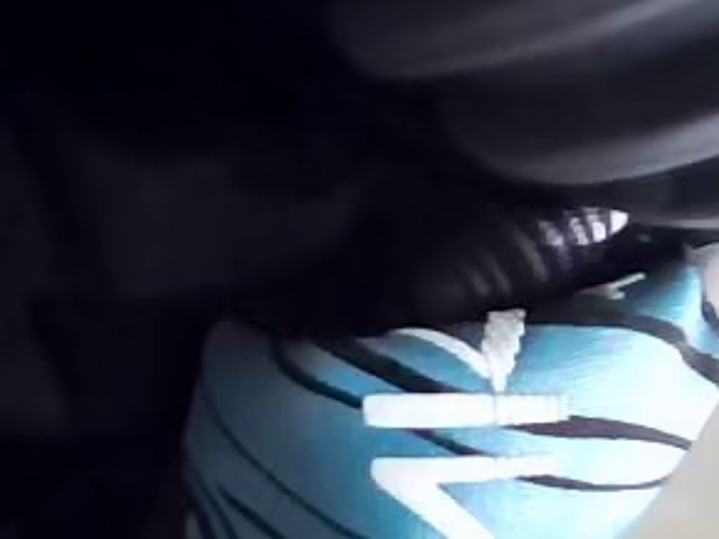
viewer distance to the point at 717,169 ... 5.7 cm.
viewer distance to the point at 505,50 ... 5.3 cm.
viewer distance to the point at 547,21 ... 5.0 cm.
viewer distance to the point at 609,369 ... 5.8 cm.
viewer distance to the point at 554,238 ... 6.4 cm.
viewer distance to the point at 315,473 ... 5.9 cm.
